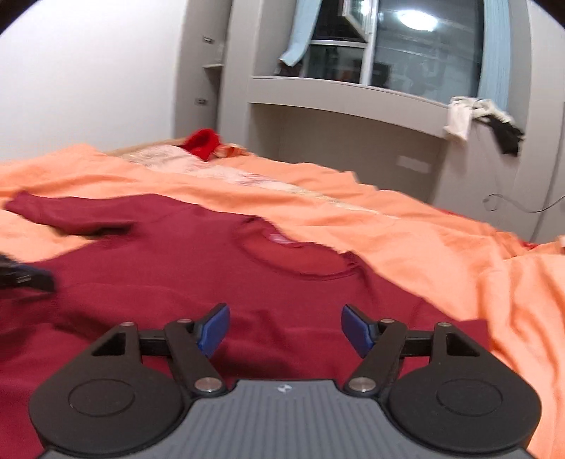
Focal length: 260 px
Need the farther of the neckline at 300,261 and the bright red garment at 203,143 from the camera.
bright red garment

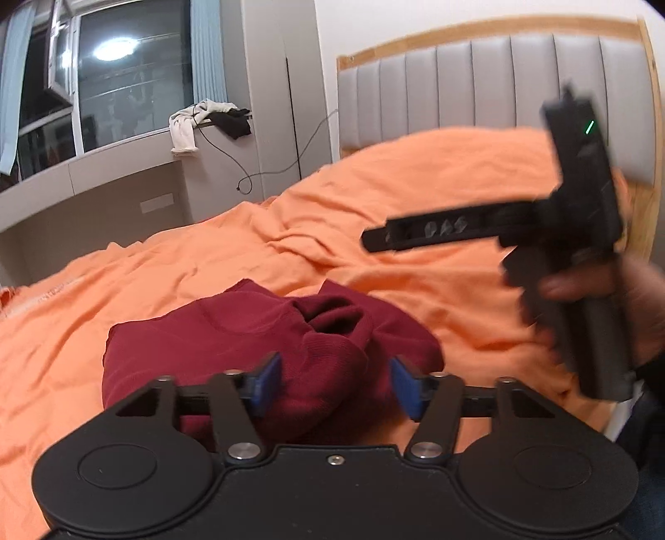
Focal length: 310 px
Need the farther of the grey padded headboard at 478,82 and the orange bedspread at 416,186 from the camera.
grey padded headboard

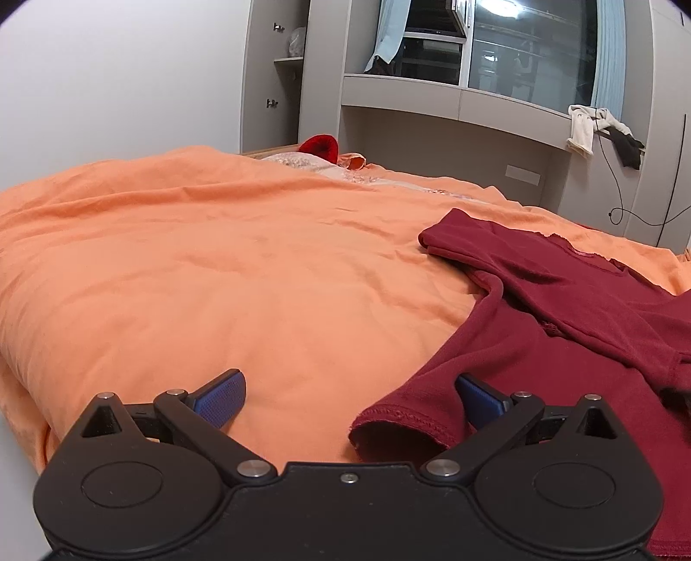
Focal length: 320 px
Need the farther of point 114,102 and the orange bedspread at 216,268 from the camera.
point 114,102

